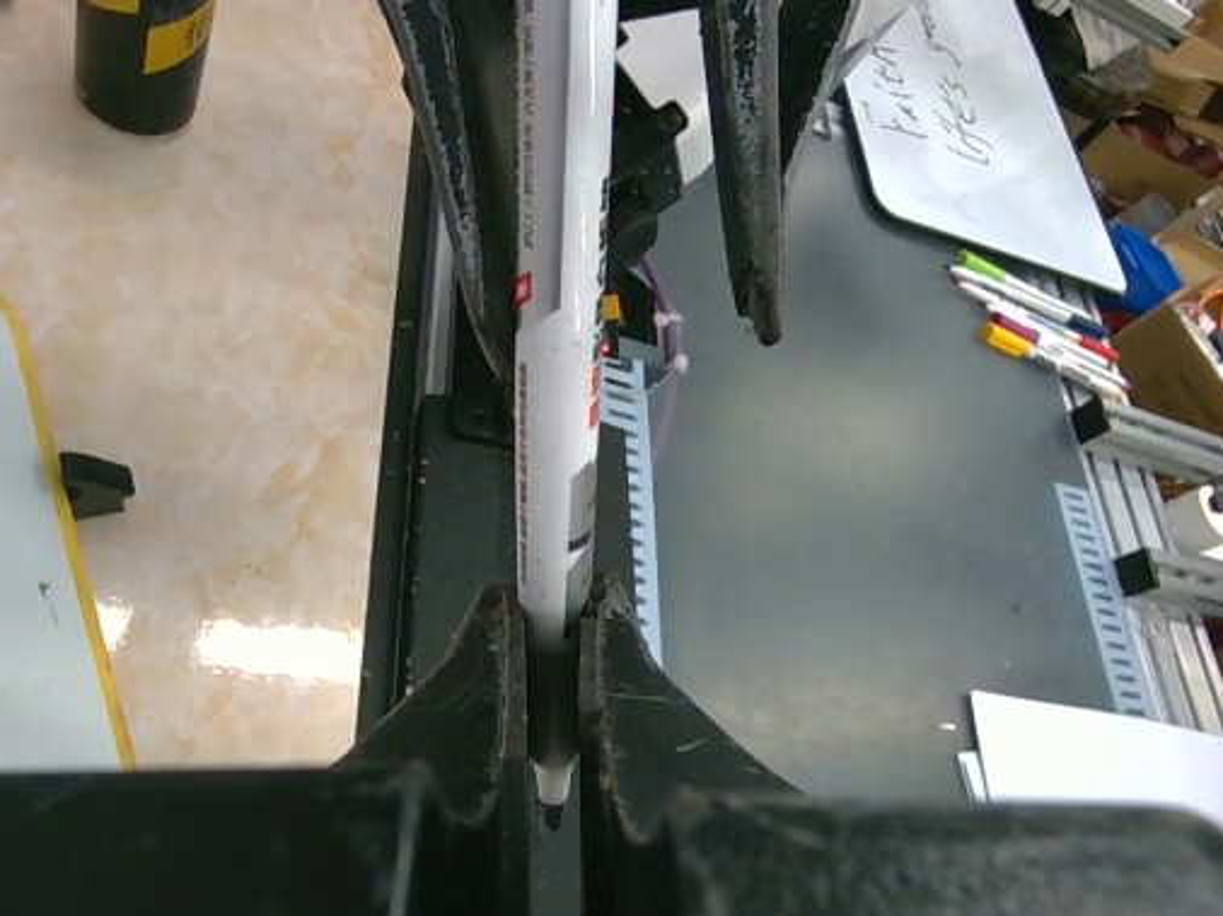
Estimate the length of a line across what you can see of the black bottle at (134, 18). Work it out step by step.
Actual size ≈ 5.7 cm
Edge pixels: (77, 16), (212, 21)
Size in the image = sqrt((212 - 77)^2 + (21 - 16)^2) = 135 px
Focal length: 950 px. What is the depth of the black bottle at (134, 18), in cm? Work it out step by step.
Distance from the camera = focal length * actual size / size in the image = 950 * 5.7 / 135 = 40.1 cm
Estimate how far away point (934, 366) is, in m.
0.677
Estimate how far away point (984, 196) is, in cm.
80.7
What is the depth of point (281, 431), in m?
0.434
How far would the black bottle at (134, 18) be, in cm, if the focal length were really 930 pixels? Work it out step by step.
Distance from the camera = focal length * actual size / size in the image = 930 * 5.7 / 135 = 39.3 cm
